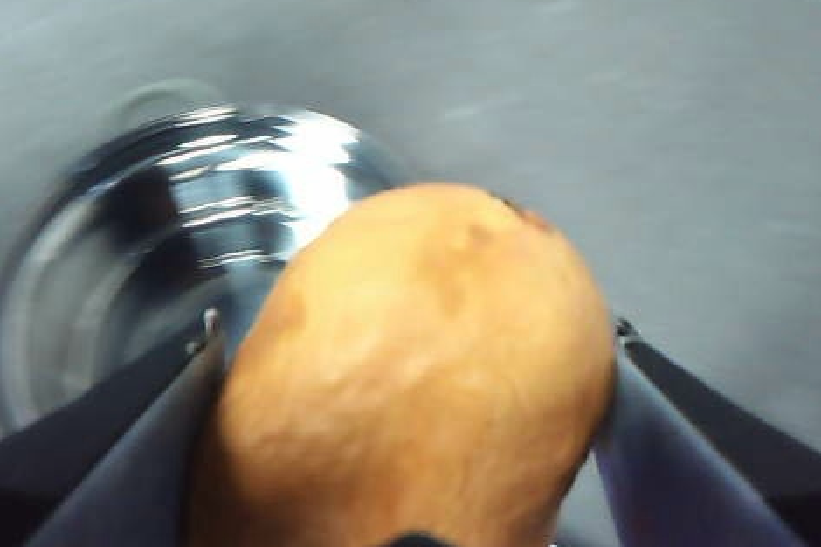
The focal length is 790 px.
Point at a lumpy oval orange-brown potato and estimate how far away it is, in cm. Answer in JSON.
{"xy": [418, 388], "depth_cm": 9.2}
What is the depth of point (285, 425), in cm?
9.5
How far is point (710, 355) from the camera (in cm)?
52.9
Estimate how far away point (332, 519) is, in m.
0.09
